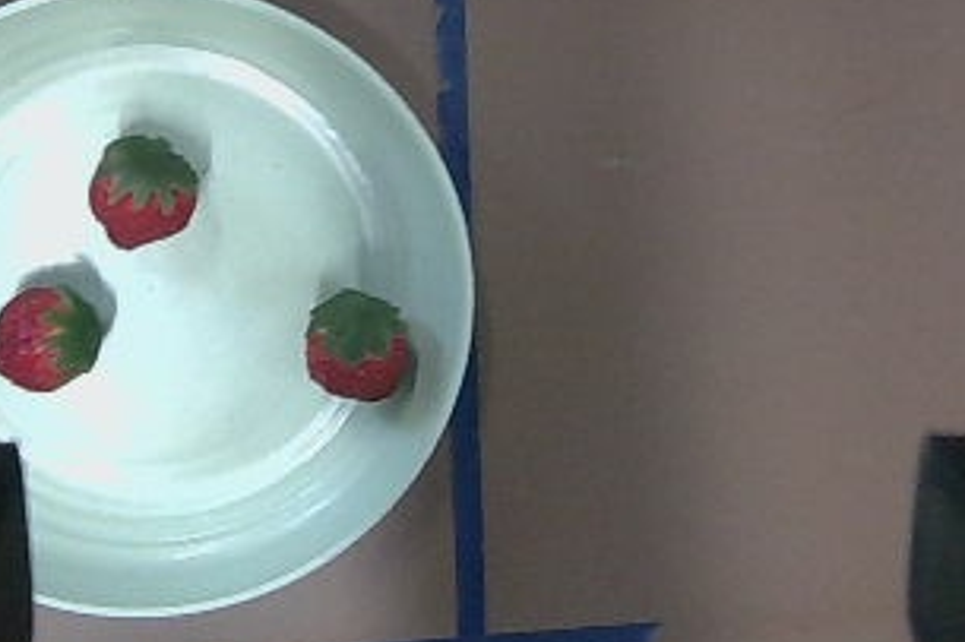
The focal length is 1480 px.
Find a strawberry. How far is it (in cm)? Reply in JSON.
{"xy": [359, 343], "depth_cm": 43.9}
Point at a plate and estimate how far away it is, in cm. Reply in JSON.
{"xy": [197, 475], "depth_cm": 47.3}
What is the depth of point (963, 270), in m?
0.480
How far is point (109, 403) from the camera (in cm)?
46.7
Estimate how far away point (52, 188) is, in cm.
45.1
